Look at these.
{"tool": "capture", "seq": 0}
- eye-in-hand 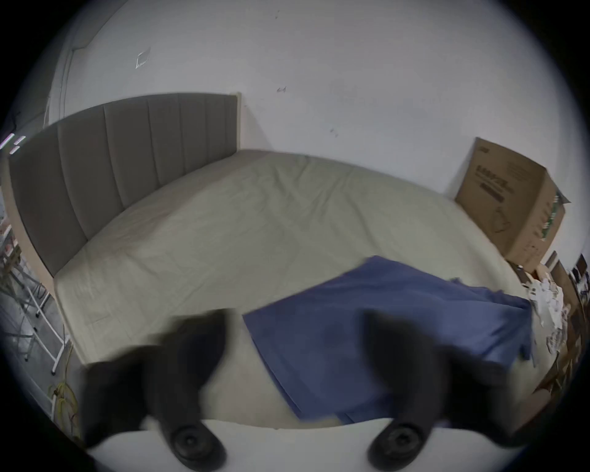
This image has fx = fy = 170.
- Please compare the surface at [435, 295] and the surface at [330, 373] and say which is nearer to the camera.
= surface at [330, 373]
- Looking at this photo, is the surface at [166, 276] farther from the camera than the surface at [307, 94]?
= no
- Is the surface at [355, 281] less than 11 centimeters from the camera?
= no
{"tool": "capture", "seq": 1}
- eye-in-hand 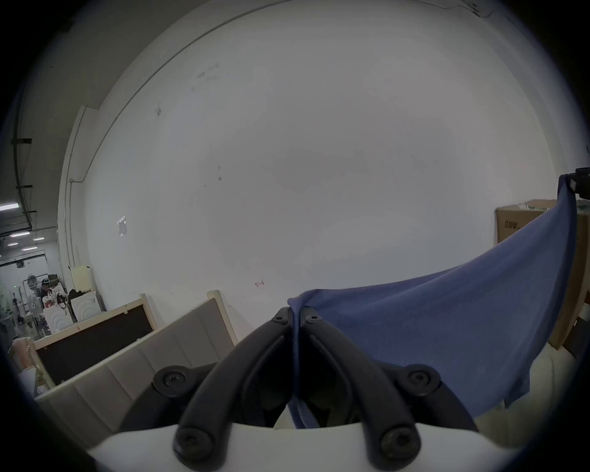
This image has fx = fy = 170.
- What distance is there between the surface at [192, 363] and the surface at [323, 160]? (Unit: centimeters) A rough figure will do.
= 101
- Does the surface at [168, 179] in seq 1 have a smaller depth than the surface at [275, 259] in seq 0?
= no
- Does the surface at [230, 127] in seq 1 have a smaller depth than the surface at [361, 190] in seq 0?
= no
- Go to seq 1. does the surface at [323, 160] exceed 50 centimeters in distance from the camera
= yes
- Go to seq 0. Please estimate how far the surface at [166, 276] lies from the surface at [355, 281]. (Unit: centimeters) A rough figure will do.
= 32
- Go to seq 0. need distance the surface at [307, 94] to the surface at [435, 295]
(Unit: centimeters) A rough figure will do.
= 106
